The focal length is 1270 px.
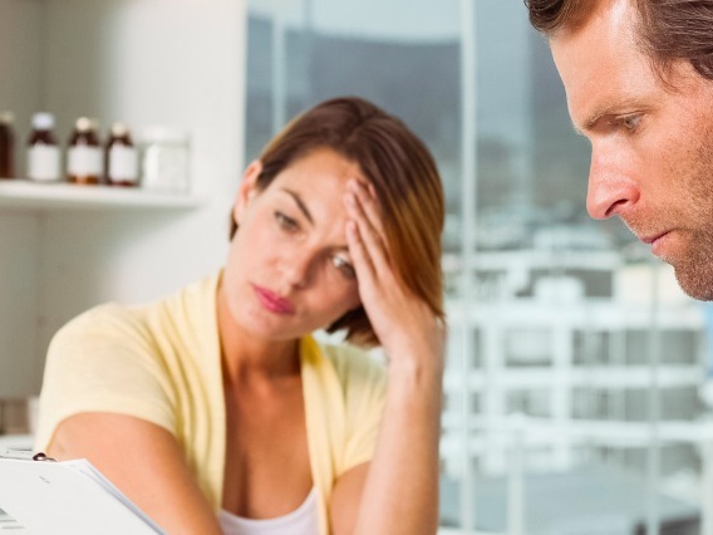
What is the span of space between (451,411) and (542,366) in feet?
1.12

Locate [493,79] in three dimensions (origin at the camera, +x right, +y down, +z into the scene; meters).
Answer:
(0.36, -0.49, 3.29)

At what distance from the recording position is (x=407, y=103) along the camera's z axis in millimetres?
3275

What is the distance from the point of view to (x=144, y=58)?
215cm

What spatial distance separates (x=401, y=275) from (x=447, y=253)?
1.70 meters

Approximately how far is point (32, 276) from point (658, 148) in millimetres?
1612

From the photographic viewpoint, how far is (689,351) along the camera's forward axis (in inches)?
141

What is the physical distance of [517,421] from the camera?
11.2ft

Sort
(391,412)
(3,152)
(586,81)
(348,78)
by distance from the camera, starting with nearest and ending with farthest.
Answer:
(586,81) < (391,412) < (3,152) < (348,78)

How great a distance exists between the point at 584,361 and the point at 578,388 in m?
0.08

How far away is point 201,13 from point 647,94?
1.27 metres

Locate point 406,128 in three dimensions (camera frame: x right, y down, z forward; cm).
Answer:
(6, -17, 160)

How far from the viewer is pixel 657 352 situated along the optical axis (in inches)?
139

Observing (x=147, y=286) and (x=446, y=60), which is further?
(x=446, y=60)

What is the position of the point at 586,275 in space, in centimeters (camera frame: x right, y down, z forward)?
(64, 2, 352)

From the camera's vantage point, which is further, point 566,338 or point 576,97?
point 566,338

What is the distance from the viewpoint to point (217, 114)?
2.04m

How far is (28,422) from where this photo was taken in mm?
1940

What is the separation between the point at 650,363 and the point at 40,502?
270cm

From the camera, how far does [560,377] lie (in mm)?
3484

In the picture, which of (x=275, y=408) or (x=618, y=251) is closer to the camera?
(x=275, y=408)

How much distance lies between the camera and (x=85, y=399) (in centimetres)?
141

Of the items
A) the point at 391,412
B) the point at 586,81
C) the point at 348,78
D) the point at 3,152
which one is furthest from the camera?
the point at 348,78
